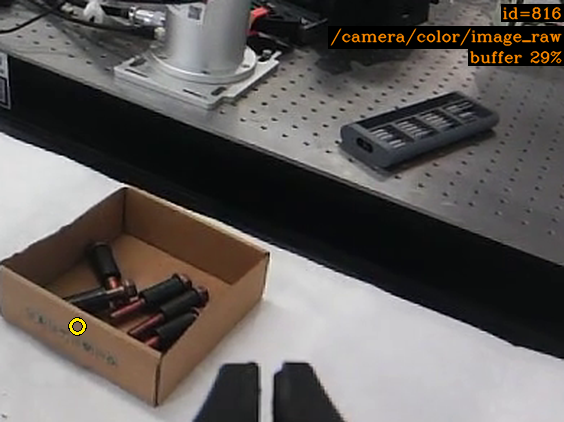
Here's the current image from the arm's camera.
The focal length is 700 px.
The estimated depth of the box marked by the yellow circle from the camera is 49.5 centimeters.
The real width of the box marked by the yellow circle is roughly 16.1 centimeters.
